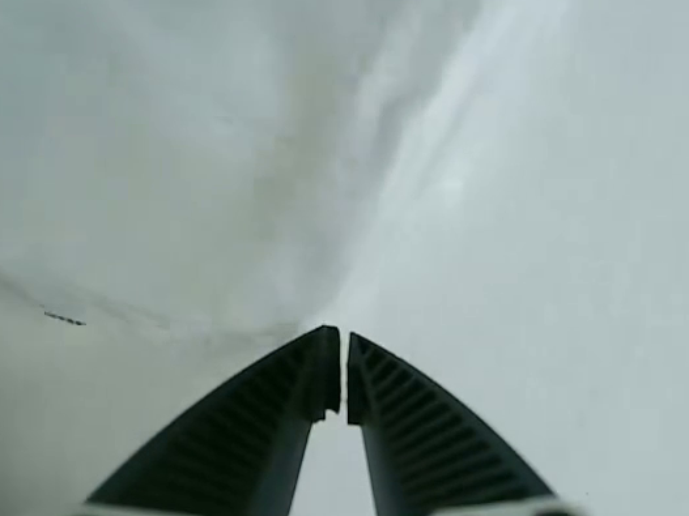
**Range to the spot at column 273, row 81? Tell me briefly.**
Depth: 0.153 m.

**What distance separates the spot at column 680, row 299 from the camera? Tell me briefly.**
It's 0.165 m away.

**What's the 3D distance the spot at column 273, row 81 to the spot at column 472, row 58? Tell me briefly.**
Just about 0.051 m.

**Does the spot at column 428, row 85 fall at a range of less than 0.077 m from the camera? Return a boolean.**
False

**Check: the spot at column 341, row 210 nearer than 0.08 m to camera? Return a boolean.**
False

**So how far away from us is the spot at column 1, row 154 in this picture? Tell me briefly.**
Maybe 0.158 m.

